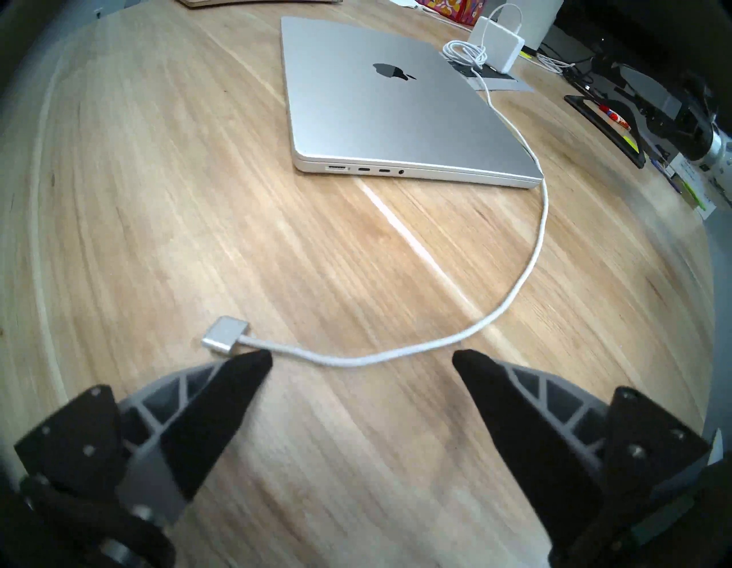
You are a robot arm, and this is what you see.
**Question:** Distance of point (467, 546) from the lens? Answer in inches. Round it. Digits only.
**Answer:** 4

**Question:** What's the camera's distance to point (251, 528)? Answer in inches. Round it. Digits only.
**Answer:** 3

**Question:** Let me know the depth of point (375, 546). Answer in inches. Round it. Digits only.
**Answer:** 4

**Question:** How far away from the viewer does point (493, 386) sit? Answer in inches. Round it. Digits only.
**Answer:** 3

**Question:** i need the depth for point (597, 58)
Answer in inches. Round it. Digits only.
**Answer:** 25

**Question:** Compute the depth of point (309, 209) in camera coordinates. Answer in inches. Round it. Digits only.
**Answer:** 7

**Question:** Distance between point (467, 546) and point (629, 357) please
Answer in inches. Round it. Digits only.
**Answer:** 7

